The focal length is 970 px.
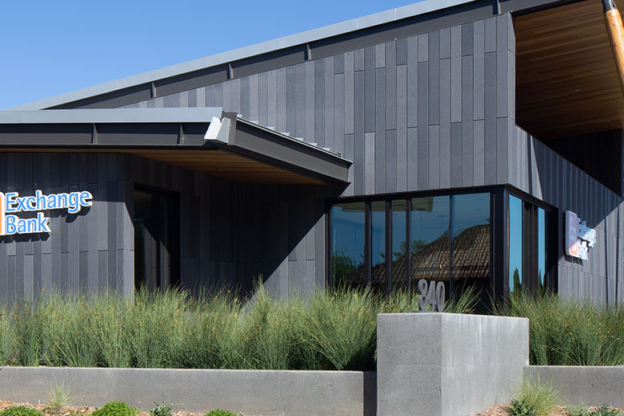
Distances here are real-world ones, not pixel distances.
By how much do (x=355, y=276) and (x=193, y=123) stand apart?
521 cm

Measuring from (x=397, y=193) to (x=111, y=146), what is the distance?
18.0 feet

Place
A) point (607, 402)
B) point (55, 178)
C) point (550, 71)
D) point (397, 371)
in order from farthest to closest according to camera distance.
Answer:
1. point (550, 71)
2. point (55, 178)
3. point (607, 402)
4. point (397, 371)

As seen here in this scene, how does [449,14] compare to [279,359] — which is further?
[449,14]

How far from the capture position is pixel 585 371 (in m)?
12.7

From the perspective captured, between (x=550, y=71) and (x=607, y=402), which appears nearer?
(x=607, y=402)

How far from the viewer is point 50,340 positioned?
42.3 feet

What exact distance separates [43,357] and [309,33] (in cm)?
896

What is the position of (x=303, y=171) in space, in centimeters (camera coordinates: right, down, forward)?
(-16, -65, 1720)

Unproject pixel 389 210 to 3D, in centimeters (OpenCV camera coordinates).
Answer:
(144, 5, 1832)

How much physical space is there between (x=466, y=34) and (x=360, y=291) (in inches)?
198

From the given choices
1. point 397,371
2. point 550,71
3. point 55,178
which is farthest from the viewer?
point 550,71

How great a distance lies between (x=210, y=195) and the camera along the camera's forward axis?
1861 centimetres

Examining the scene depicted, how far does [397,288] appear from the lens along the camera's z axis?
17.9 meters

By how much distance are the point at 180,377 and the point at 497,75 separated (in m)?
8.51

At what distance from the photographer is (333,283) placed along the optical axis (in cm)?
1881

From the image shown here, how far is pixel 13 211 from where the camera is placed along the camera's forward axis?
17.0 meters

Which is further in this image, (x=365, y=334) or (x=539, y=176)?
(x=539, y=176)

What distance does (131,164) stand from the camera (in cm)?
1629

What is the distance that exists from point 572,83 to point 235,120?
33.7 ft

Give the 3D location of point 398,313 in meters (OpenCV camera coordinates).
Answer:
(0.94, 1.15, 10.57)

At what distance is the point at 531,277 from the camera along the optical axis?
18.5 m

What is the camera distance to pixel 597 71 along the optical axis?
21.4 metres
